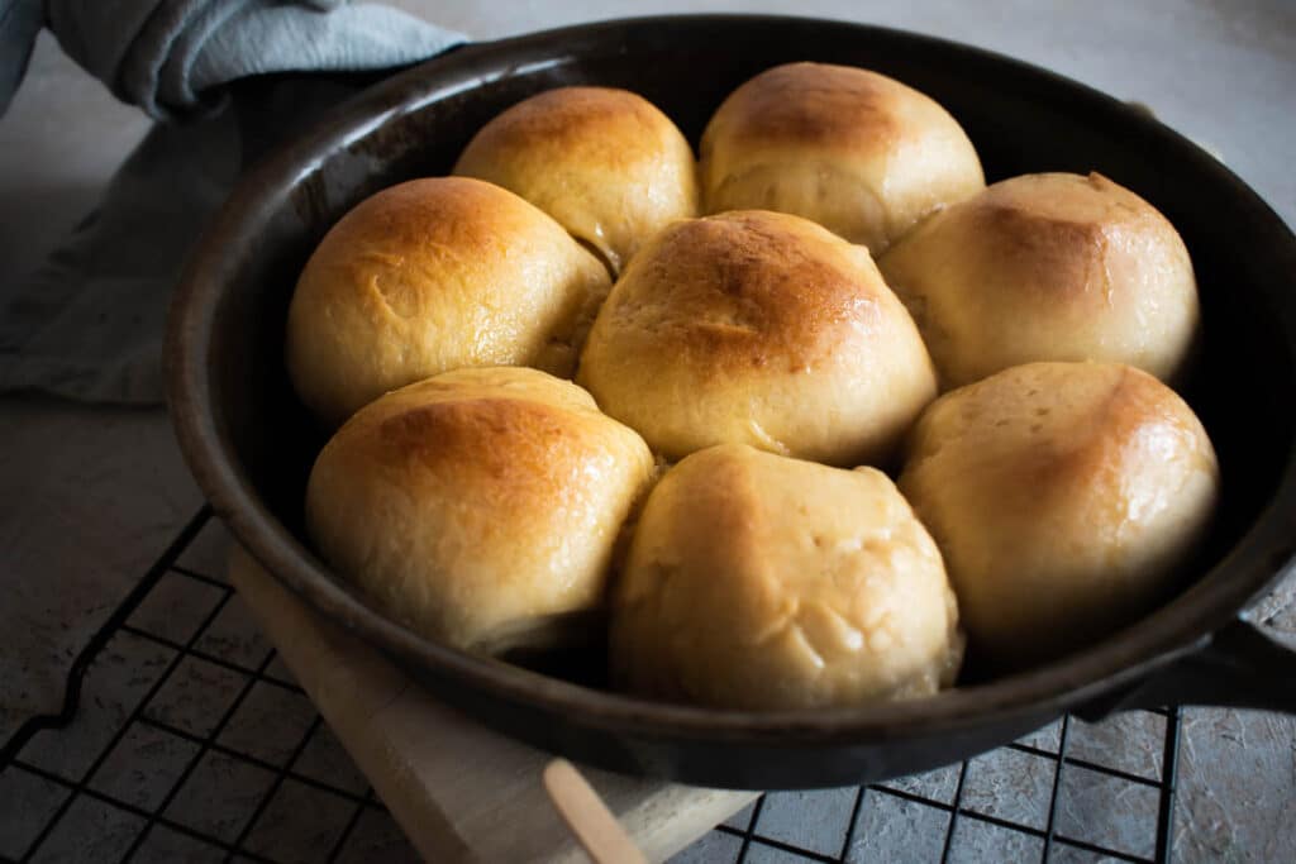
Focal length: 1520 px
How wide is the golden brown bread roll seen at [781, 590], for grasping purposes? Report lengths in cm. 7.0 centimeters, roughly.
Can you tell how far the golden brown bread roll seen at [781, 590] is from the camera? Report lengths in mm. Approximately 312 millimeters.
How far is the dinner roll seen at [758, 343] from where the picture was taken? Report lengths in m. Its depth is about 0.357 meters.
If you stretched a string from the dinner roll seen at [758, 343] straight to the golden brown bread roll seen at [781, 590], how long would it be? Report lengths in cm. Looks like 6.9 centimeters.
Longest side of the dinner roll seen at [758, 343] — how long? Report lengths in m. That's around 0.081 meters.
